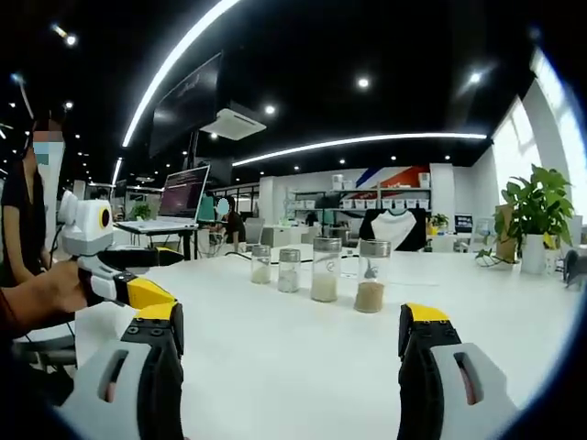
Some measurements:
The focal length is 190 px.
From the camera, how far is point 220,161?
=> Looks like 6.7 ft.
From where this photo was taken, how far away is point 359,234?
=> Maybe 4.1 ft.
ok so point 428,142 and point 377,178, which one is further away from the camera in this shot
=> point 377,178
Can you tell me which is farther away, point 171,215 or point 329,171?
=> Farther: point 329,171
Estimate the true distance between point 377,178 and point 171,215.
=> About 17.6 ft, straight-line.
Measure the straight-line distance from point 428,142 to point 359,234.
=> I get 14.2 ft.
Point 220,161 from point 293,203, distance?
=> About 13.4 ft, straight-line.
